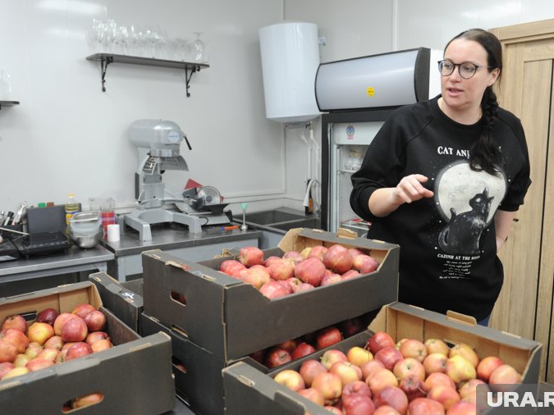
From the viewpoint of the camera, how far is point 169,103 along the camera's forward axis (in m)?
3.49

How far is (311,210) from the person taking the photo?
151 inches

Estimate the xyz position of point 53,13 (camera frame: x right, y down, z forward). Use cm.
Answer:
(-138, -120, 298)

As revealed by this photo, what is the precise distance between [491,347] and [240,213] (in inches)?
118

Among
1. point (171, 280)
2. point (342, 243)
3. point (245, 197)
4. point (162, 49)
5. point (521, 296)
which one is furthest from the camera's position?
point (245, 197)

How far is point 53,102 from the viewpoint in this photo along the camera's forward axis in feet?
10.00

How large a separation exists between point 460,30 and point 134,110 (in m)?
2.14

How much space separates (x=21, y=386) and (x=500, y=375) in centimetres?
90

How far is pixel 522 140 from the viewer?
1.53 metres

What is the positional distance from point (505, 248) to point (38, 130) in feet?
9.45

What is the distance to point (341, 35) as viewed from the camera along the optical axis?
3.52 metres

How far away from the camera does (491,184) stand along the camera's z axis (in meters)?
1.44

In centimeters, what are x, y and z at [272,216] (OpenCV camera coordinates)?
(-3, 8, 393)

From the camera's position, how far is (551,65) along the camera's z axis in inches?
96.3

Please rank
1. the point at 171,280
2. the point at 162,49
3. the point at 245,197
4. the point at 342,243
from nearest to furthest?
the point at 171,280, the point at 342,243, the point at 162,49, the point at 245,197

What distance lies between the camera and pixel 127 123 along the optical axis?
333 centimetres

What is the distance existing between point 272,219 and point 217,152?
2.24 feet

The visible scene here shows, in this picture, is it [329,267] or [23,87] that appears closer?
[329,267]

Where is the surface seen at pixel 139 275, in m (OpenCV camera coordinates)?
(-0.79, 0.39, 2.77)

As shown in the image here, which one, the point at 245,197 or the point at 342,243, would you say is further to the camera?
the point at 245,197

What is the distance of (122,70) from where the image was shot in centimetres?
327

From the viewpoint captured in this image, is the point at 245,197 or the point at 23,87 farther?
the point at 245,197

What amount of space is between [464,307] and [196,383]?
861 mm
